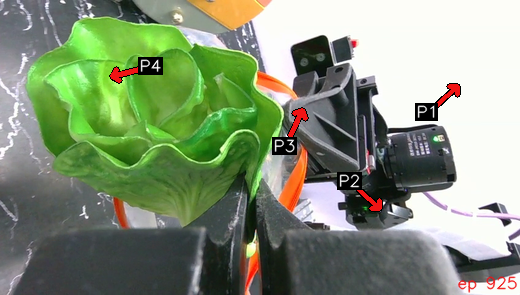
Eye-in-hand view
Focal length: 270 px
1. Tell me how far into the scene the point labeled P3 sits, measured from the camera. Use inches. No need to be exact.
6
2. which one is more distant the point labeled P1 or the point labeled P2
point labeled P1
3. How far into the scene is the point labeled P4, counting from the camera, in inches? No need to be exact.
6
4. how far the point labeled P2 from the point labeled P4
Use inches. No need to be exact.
11
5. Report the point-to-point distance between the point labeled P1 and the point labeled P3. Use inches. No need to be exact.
26
